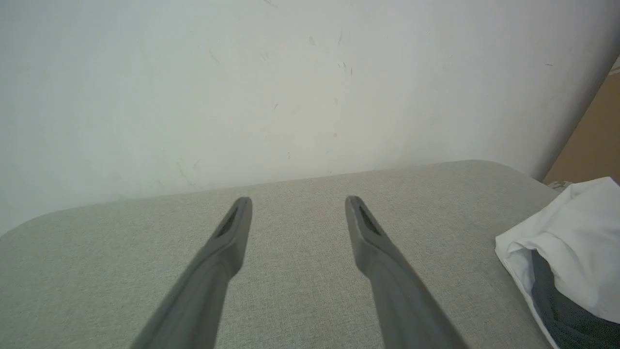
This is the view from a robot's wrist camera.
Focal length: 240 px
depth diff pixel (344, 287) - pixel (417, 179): -0.219 meters
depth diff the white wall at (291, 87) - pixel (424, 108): -0.117 meters
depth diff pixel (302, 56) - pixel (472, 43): -0.076 meters
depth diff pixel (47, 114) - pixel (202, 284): 0.372 meters
